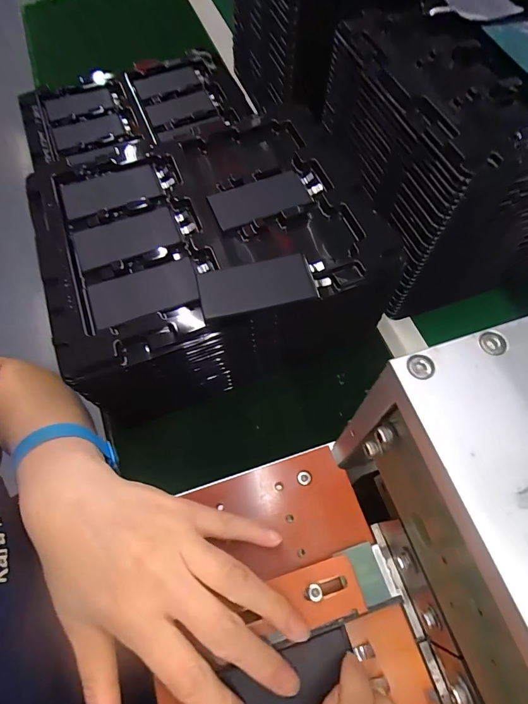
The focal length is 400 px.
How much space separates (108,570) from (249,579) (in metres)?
0.072

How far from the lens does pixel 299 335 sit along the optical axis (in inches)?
13.19

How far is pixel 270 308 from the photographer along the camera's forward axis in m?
0.292

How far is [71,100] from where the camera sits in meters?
0.528

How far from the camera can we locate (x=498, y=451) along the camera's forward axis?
5.11 inches

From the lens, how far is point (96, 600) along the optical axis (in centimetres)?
19.8

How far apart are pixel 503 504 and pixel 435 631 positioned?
0.376 ft

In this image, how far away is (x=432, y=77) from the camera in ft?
1.134

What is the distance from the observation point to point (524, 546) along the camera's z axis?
0.118m

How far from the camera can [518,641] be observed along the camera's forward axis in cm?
11.3

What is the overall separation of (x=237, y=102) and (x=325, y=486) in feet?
1.735

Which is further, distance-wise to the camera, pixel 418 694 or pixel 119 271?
pixel 119 271

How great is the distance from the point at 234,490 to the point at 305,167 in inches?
11.11

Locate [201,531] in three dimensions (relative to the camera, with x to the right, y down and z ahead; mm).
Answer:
(-35, 100, 222)

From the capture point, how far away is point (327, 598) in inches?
8.52

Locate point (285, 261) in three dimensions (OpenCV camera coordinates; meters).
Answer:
(0.016, -0.069, 0.303)

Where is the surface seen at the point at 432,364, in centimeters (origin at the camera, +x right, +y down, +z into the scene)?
(6.1, 0.4, 14.3)

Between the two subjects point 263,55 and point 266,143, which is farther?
point 263,55

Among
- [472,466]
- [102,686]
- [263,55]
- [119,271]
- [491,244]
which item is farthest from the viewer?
[263,55]

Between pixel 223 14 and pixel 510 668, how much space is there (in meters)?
1.454

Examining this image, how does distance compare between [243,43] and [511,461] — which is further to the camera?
[243,43]

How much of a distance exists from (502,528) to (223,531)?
0.149 m

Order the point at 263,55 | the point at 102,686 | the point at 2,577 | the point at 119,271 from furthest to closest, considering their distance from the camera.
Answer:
the point at 263,55
the point at 119,271
the point at 2,577
the point at 102,686
